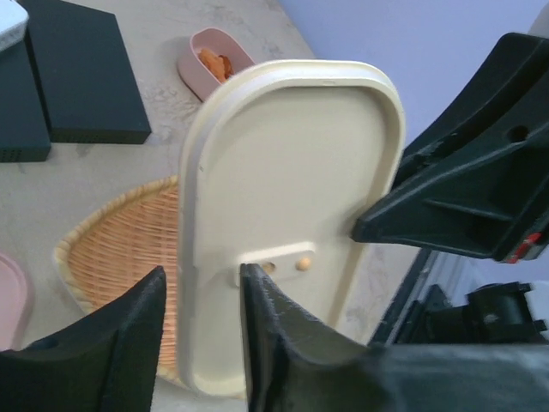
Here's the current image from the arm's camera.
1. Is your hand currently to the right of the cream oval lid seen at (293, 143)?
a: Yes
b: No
b
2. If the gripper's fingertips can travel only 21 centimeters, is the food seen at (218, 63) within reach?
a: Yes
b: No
b
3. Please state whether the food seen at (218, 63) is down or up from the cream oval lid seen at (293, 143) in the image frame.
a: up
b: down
a
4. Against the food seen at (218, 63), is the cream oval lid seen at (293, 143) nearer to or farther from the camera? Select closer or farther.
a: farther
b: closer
b
